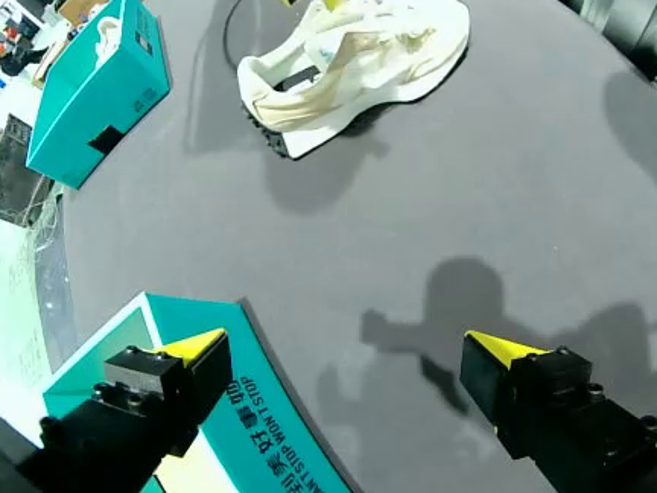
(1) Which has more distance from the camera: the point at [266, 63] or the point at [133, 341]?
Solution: the point at [266, 63]
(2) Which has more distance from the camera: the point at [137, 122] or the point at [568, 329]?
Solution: the point at [137, 122]
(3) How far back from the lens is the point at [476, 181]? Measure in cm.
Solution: about 29.4 centimeters
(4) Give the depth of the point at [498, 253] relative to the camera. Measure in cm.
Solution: about 27.5 centimeters
